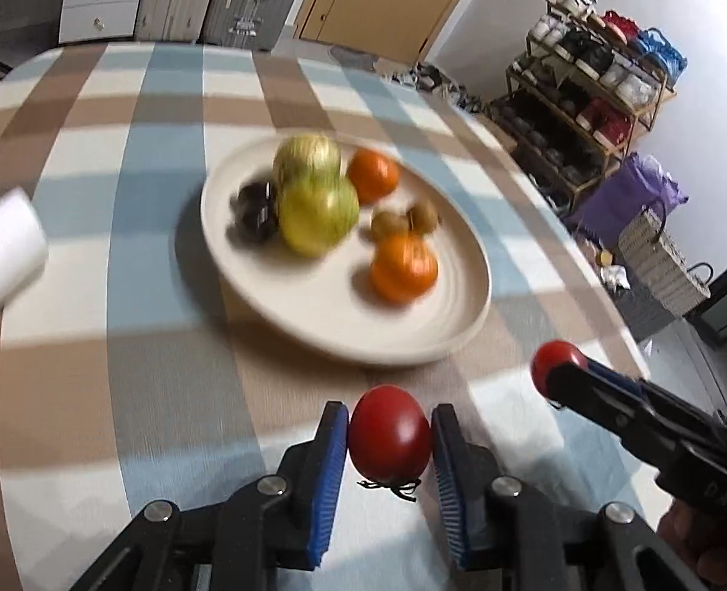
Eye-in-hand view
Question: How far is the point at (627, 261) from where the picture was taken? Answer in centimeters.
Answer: ~115.3 centimeters.

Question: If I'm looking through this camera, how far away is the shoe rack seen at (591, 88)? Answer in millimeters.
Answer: ~1579 millimeters.

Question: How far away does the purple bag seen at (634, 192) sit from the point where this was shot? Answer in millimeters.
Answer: ~1370 millimeters.

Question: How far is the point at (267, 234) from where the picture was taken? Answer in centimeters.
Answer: ~25.8 centimeters.

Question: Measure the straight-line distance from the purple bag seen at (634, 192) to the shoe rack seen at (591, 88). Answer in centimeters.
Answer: ~69.4 centimeters.

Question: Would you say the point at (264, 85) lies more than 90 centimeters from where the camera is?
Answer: No.

